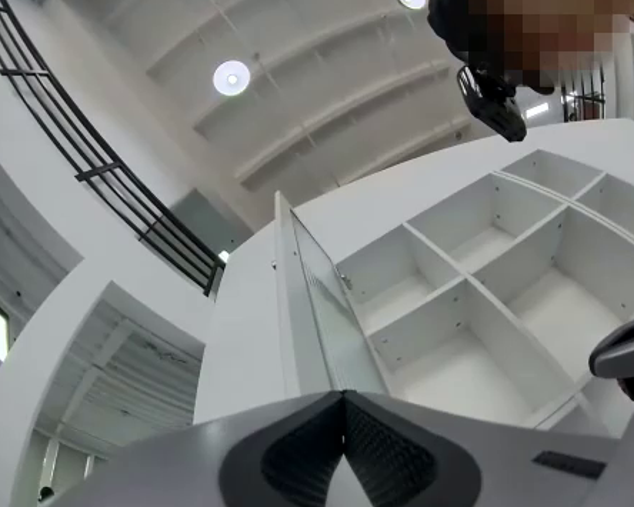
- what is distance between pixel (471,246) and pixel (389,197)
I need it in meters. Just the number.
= 0.74
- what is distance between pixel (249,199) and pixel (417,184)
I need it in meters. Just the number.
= 3.94
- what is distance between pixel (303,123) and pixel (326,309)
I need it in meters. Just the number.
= 4.68
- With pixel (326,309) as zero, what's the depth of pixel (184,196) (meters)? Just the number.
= 2.79
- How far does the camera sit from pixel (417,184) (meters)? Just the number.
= 1.32
